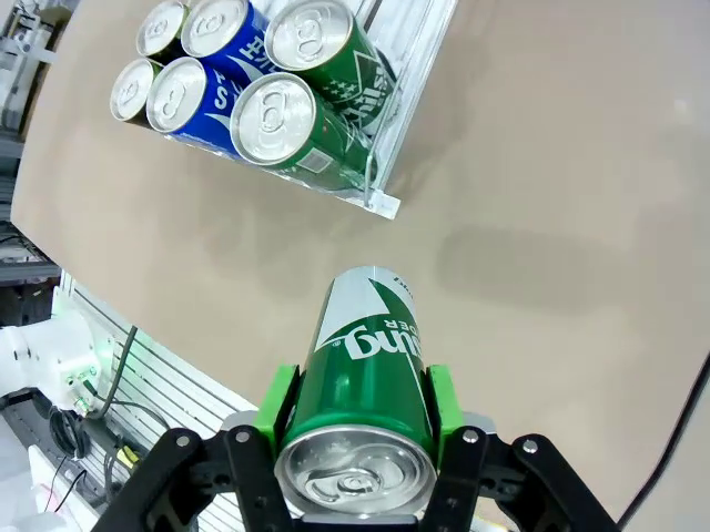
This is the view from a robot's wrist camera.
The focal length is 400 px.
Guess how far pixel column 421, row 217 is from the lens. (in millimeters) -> 317 millimeters
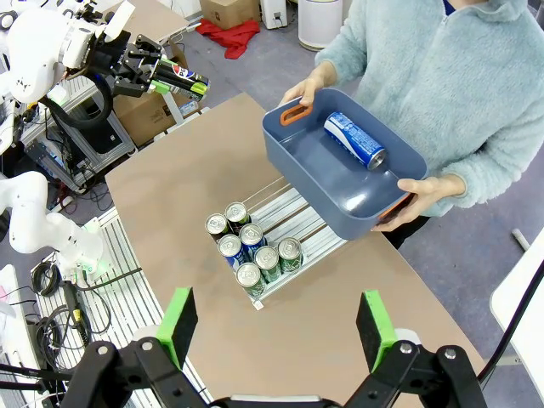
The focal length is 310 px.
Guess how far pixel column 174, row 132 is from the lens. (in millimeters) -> 1021 millimeters
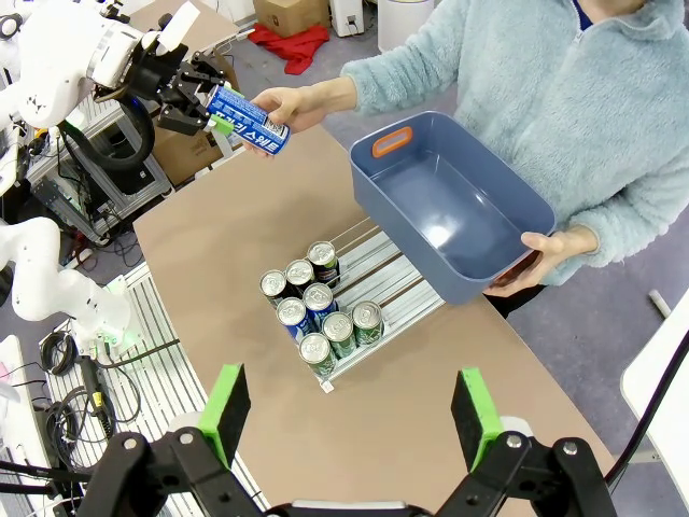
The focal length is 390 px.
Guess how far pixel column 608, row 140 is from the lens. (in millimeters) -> 436 millimeters
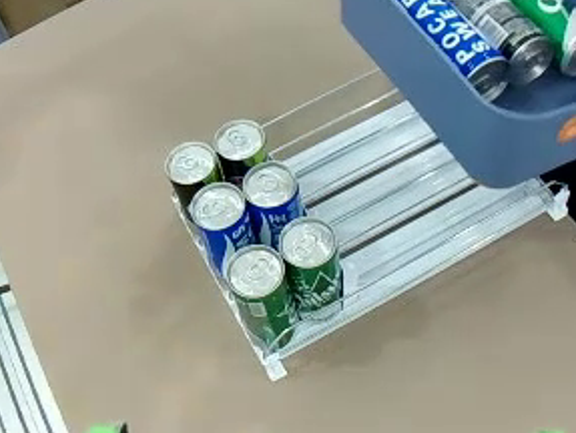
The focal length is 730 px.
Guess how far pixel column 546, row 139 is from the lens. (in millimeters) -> 546 millimeters
